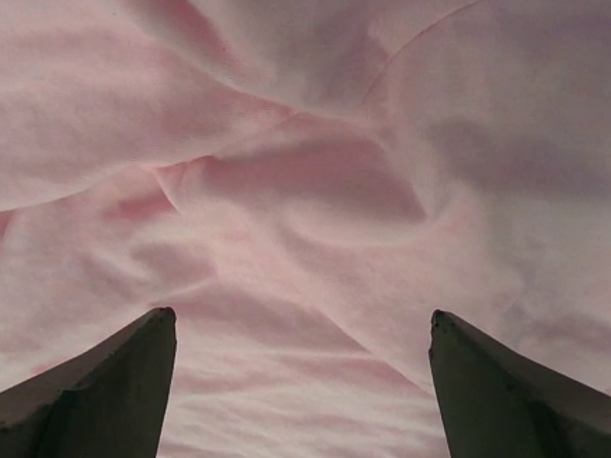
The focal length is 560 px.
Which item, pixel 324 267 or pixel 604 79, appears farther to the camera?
pixel 324 267

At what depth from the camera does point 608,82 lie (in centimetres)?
16.3

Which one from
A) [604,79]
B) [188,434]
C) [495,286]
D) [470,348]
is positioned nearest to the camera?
[470,348]

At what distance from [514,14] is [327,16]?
54mm

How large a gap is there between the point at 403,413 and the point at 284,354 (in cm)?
6.3

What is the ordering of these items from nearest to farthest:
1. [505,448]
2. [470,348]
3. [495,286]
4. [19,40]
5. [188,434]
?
[505,448], [470,348], [19,40], [495,286], [188,434]

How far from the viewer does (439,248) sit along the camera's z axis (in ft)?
0.674

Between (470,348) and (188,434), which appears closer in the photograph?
(470,348)

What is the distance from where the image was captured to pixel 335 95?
7.13 inches

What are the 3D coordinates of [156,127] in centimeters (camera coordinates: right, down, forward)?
(-5.3, -3.6, 19.9)

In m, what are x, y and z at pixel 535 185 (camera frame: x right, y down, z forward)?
(0.077, -0.014, 0.185)

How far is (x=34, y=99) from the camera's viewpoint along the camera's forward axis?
201 millimetres

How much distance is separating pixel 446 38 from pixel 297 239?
89mm

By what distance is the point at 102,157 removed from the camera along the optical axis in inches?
8.25

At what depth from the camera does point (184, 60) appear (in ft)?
0.603

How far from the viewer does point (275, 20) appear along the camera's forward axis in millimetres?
171

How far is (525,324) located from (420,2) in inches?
5.06

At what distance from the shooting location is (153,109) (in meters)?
0.196

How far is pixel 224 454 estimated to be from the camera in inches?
11.50

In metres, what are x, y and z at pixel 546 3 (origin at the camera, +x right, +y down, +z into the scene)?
(0.067, -0.063, 0.155)

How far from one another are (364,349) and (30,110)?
162mm

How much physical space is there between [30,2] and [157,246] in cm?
9.9

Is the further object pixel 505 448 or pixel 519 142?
pixel 519 142
